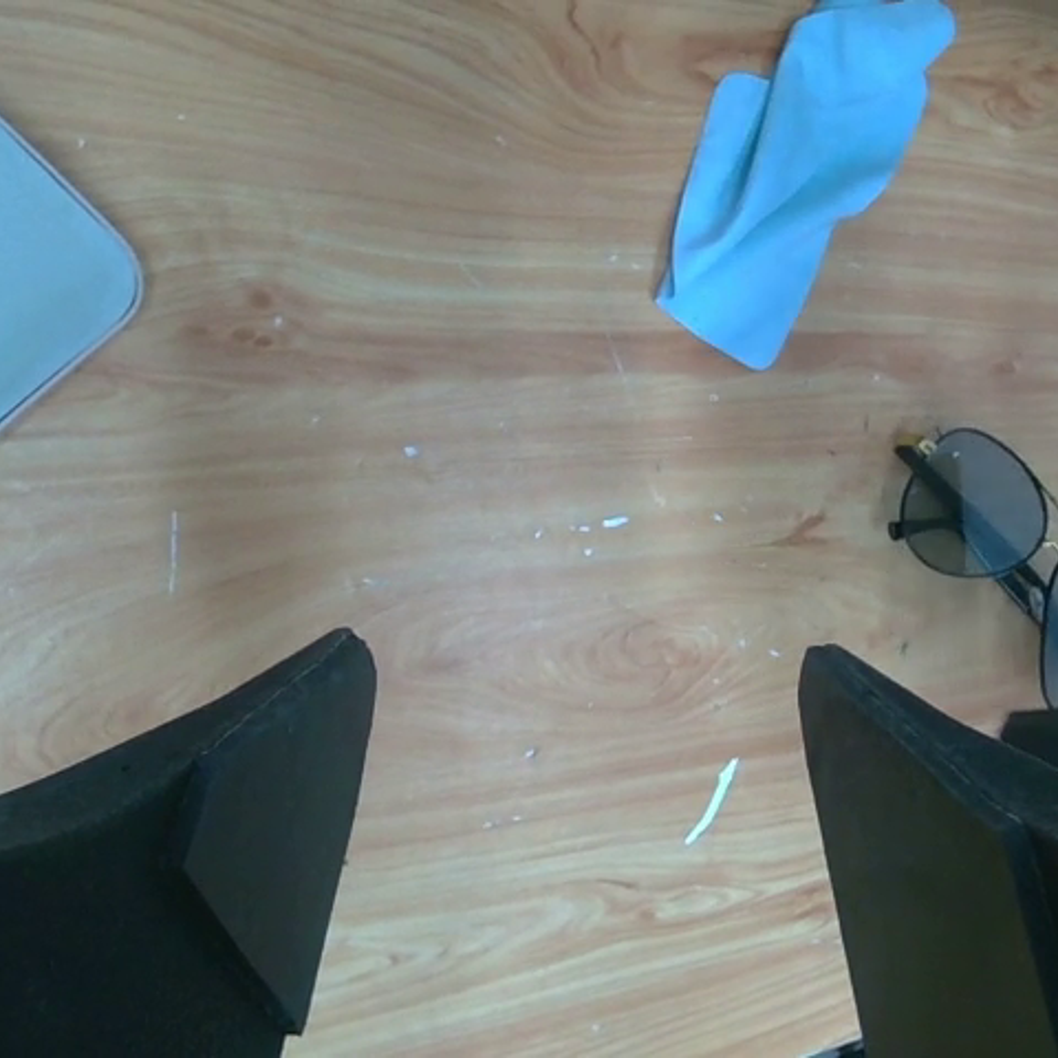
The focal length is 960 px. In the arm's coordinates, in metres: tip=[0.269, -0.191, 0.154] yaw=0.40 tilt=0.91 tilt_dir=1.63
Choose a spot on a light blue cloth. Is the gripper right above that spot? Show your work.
Light blue cloth: at (805, 137)
Where the gripper would land: (389, 582)
Gap right in the picture ≈ 0.132 m
Gap up in the picture ≈ 0.148 m
Picture right, in the arm's axes = (cos(yaw), sin(yaw)) = (cos(0.40), sin(0.40)) = (0.921, 0.389)
Picture up, in the arm's axes = (-sin(yaw), cos(yaw)) = (-0.389, 0.921)
Move = gap right · picture right + gap up · picture up = 0.132 · (0.921, 0.389) + 0.148 · (-0.389, 0.921) = (0.064, 0.188) m
Goal = tip + move = (0.269, -0.191) + (0.064, 0.188) = (0.333, -0.003) m
Length of the move = √(0.064² + 0.188²) = 0.199 m
Lined up (within 0.02 m)? 0.199 ≥ 0.02, so no
